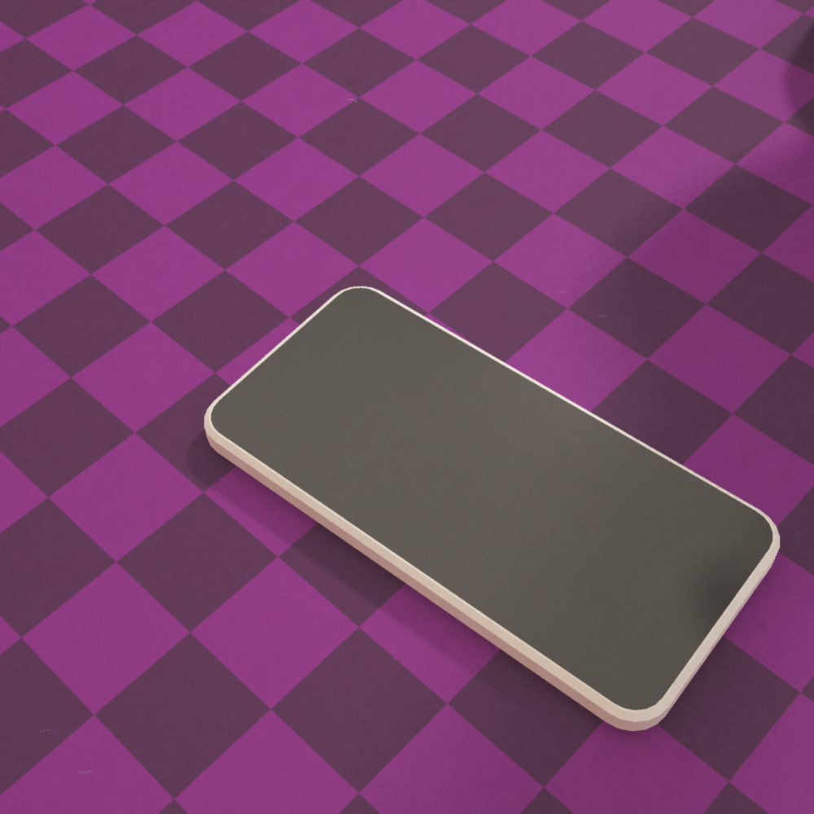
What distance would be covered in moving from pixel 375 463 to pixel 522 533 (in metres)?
0.042

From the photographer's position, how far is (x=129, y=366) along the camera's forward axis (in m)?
0.345

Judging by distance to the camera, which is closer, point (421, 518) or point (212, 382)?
point (421, 518)

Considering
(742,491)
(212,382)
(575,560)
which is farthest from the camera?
(212,382)

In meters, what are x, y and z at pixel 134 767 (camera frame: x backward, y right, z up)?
(-0.271, -0.061, -0.081)

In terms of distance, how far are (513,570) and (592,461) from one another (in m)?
0.039

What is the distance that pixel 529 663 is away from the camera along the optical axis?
280 mm

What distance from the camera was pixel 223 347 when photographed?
1.142 feet

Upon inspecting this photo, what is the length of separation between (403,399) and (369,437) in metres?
0.016

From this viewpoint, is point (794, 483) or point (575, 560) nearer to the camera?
point (575, 560)

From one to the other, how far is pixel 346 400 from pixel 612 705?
10.7 centimetres

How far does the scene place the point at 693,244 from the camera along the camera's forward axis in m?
0.370

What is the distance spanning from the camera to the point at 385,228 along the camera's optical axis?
378 mm

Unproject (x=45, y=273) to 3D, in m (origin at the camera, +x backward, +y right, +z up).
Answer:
(-0.368, -0.110, 0.041)

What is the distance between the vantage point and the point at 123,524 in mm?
311

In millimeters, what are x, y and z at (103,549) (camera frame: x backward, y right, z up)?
(-307, -77, -36)

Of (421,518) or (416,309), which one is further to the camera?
(416,309)

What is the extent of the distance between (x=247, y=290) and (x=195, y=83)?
0.104 metres

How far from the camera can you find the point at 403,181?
391 mm

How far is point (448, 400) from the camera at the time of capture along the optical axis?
32.4 centimetres

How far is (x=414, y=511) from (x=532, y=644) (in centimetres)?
4.6

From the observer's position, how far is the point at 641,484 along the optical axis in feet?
1.004

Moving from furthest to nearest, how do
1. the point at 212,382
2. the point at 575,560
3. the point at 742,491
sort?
the point at 212,382, the point at 742,491, the point at 575,560
